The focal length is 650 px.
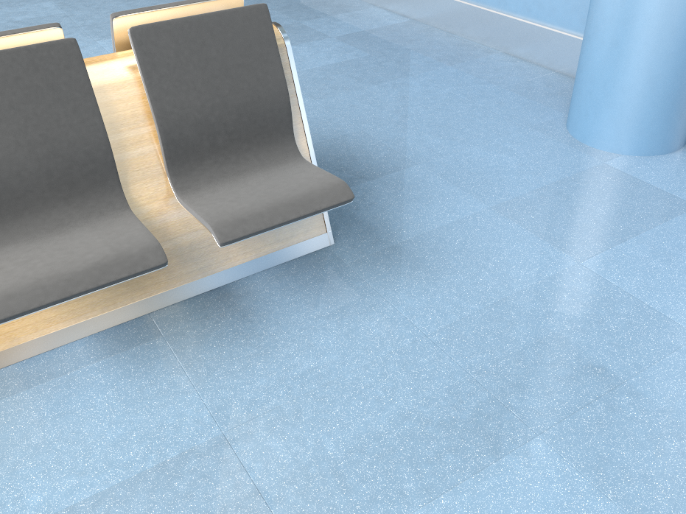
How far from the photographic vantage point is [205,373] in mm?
2048

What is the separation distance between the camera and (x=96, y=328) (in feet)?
7.24

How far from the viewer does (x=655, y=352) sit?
2.10 m

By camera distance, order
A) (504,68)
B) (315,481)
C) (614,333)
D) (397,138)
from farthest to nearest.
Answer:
(504,68)
(397,138)
(614,333)
(315,481)

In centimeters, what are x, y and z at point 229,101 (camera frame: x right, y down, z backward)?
(-39, -53, -223)

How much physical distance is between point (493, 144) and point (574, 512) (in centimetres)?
209

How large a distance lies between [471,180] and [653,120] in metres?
0.91

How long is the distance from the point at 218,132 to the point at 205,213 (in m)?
0.35

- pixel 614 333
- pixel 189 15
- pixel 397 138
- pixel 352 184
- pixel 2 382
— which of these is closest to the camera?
pixel 2 382

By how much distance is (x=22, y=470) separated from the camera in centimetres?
176

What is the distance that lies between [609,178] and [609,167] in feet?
0.37

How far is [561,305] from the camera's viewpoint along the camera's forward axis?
230cm

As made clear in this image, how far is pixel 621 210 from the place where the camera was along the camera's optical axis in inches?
110

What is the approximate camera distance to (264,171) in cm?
233

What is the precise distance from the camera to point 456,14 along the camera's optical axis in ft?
15.6

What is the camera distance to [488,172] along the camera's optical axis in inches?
122

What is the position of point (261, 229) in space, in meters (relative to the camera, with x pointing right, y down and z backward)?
(-0.25, -0.09, -2.02)

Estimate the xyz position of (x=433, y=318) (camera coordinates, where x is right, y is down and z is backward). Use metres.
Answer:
(0.31, 0.21, -2.25)

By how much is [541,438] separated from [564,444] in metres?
0.06

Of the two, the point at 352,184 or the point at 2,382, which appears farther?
the point at 352,184

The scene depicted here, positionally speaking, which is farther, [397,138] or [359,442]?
[397,138]

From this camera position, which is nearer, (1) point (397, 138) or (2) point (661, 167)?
(2) point (661, 167)

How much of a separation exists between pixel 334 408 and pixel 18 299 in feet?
3.03
